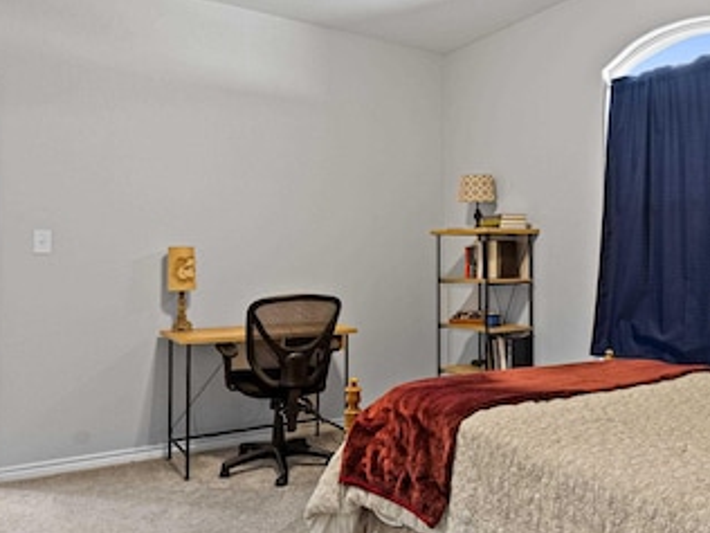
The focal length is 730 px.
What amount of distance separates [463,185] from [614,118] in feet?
3.64

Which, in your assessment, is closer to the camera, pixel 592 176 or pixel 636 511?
pixel 636 511

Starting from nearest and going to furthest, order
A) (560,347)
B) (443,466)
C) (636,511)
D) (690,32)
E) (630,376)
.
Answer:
1. (636,511)
2. (443,466)
3. (630,376)
4. (690,32)
5. (560,347)

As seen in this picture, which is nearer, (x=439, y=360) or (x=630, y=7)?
(x=630, y=7)

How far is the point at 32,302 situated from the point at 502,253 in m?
2.58

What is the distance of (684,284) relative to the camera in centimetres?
332

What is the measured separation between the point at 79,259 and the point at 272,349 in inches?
48.1

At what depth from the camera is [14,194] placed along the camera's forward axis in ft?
12.9

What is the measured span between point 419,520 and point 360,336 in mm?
2748

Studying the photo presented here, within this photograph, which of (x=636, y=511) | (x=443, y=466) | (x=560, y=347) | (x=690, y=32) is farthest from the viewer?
(x=560, y=347)

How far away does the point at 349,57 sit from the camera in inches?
192

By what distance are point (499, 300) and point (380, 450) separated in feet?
7.80

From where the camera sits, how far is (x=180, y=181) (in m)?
4.35

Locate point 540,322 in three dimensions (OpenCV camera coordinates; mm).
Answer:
(1127, 338, 4284)

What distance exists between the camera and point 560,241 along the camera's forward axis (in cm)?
412

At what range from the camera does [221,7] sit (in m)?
4.43

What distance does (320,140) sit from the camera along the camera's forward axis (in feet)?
15.7

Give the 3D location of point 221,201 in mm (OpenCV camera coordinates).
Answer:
(-781, -393, 4466)

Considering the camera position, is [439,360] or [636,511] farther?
[439,360]

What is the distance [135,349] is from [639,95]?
121 inches

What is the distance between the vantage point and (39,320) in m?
4.01

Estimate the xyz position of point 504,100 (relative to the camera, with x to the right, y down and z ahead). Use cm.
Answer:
(97, -107, 458)

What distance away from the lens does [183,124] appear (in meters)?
4.34
